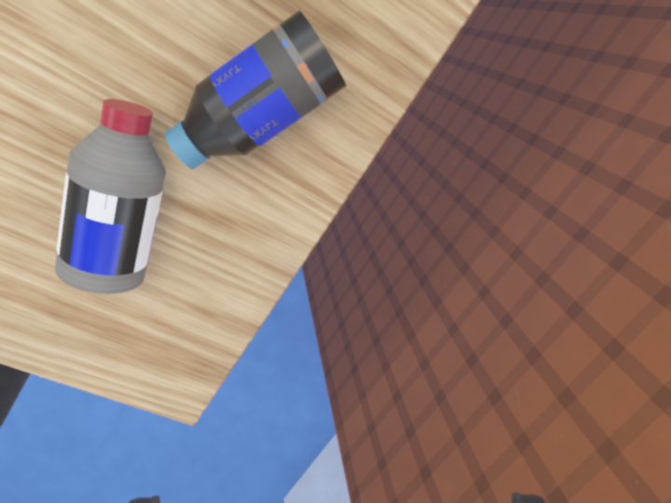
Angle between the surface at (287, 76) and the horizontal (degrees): 7°
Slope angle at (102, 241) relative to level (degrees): 5°
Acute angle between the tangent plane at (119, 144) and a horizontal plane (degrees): 35°
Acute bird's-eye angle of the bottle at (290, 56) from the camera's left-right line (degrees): 32°
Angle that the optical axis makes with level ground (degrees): 61°
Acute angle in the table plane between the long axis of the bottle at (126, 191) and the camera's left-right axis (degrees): 71°
